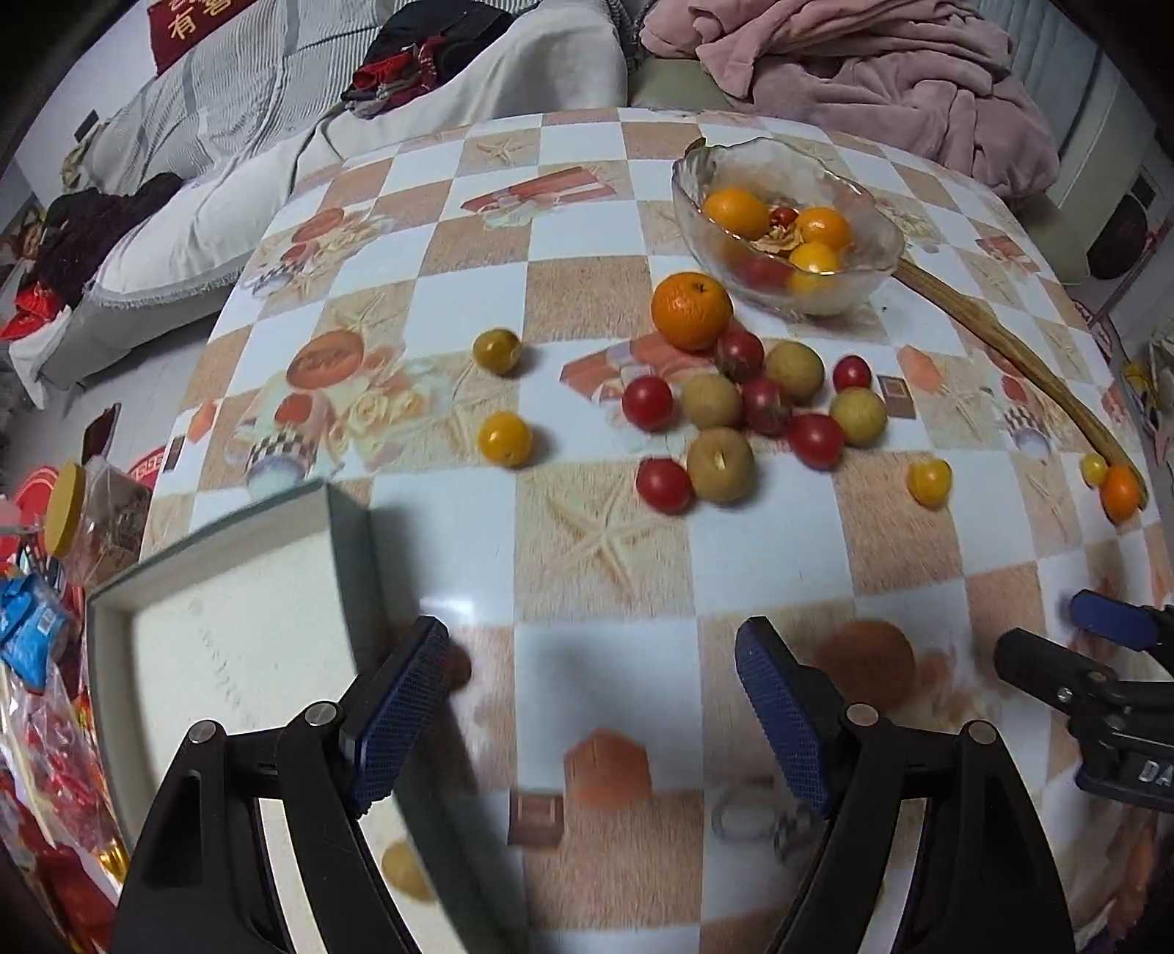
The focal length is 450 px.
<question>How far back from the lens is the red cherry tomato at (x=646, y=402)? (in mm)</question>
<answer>171</answer>
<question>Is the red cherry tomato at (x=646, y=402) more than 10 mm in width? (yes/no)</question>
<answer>Yes</answer>
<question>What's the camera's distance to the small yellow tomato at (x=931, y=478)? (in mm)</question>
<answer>153</answer>
